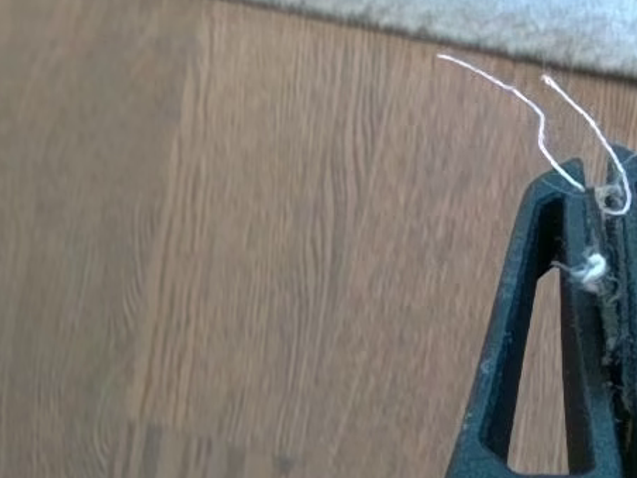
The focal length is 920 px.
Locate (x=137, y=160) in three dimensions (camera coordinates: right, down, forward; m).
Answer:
(-0.112, -0.050, 0.626)

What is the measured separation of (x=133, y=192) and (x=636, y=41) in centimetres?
33.4

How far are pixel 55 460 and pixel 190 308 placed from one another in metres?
0.138

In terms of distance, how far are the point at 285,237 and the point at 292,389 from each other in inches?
3.86

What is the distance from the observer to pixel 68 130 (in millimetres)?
638

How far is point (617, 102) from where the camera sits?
542 millimetres

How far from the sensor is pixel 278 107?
1.967 ft

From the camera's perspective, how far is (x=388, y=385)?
58.7 cm

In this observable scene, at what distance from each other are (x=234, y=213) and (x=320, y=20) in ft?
0.441

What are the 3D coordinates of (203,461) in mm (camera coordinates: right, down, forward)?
(-71, 146, 622)

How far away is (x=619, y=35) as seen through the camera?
0.530 metres

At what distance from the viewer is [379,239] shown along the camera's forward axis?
0.585 m

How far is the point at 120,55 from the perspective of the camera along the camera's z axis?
2.053 ft

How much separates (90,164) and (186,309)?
113mm

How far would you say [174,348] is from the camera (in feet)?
2.051

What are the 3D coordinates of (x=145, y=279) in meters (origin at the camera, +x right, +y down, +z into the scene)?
(-0.107, 0.027, 0.628)

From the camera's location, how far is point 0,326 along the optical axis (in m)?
0.657

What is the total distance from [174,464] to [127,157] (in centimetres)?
20.2
